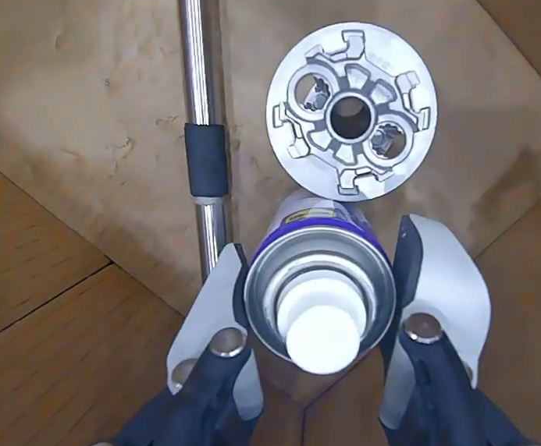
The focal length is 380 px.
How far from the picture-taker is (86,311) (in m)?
0.191

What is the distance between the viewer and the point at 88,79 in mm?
199

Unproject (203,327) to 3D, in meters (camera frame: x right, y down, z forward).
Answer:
(-0.017, 0.027, 0.097)

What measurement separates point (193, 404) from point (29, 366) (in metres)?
0.110

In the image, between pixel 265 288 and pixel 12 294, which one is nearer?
pixel 265 288

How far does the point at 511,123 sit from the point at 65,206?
23.6cm

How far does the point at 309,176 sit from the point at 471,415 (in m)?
0.114

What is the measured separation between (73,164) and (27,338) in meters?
0.090

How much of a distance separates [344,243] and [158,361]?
0.138 meters

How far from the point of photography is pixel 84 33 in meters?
0.194

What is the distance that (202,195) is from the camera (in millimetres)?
187

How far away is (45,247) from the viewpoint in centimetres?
20.3

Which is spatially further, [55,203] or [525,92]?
[55,203]

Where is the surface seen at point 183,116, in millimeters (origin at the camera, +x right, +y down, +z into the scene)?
(-43, -49, 195)

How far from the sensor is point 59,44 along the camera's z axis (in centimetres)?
19.8

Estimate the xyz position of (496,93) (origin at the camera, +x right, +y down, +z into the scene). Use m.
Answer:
(0.108, -0.061, 0.169)

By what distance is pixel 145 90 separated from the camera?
195 millimetres

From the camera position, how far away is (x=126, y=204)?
21.4cm

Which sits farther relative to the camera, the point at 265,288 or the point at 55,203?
the point at 55,203

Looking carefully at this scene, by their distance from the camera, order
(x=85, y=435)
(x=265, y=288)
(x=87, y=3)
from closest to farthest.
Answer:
(x=265, y=288)
(x=85, y=435)
(x=87, y=3)

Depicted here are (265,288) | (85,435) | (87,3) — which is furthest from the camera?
(87,3)

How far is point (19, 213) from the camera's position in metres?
0.208

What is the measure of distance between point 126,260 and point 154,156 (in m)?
0.061
